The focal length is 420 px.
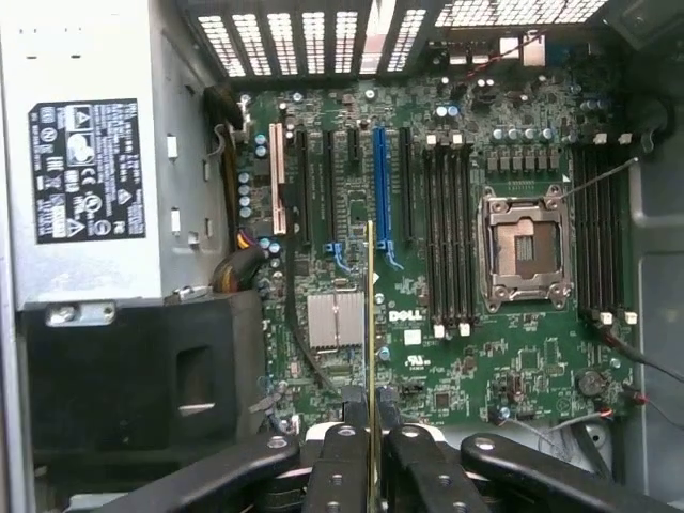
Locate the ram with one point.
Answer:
(369,310)

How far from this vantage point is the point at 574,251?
0.348 meters

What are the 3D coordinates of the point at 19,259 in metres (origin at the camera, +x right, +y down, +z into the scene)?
(-0.148, -0.001, 0.192)

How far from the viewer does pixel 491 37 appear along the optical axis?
1.052 ft

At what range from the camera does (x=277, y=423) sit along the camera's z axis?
1.121 feet

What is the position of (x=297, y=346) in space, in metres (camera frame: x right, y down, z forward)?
(-0.035, 0.069, 0.343)

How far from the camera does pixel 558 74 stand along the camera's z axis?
34.6 cm

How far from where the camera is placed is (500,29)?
12.19 inches

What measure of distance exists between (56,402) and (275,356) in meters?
0.170

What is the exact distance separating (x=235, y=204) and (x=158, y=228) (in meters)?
0.141

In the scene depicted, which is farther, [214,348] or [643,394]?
[643,394]

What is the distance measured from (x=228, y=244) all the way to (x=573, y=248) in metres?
0.282

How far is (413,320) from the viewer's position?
34.5cm

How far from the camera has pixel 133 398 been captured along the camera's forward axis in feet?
0.633

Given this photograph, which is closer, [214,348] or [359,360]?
[214,348]

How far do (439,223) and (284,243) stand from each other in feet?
0.414

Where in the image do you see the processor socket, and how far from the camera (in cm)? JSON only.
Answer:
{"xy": [524, 247], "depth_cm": 34.4}

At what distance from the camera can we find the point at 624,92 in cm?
34.6
